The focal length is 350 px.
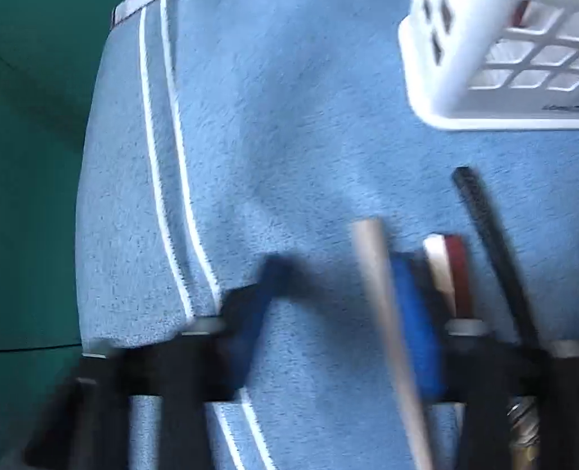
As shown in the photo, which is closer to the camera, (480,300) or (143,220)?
(480,300)

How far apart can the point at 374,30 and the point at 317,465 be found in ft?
0.641

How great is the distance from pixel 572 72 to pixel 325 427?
16.2cm

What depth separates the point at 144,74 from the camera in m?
0.152

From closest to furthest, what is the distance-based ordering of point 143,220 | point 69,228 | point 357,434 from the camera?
point 357,434 → point 143,220 → point 69,228

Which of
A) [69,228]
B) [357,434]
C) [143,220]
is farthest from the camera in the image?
[69,228]

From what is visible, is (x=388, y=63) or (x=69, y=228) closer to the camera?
(x=388, y=63)

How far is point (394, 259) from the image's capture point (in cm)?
12.4

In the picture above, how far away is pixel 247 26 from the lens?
14.6 cm

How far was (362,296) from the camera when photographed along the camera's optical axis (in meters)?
0.128

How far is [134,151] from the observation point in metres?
0.148

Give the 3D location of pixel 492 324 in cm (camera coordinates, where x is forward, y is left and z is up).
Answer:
(11.9, -7.9, -4.0)

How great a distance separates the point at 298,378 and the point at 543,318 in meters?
0.104

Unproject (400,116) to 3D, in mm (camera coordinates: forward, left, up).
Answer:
(135, -47, 50)

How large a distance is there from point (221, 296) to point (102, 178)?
0.270 ft

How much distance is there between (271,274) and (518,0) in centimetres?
11.7

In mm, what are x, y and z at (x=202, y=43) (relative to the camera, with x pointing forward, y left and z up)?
(148, 46, 92)

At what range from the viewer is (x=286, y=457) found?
4.79 inches

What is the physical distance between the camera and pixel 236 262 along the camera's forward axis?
0.135 metres

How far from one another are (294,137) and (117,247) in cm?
9.3

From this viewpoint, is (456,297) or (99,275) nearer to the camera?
(456,297)

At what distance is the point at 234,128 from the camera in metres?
0.141

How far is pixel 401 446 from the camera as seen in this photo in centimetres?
11.6
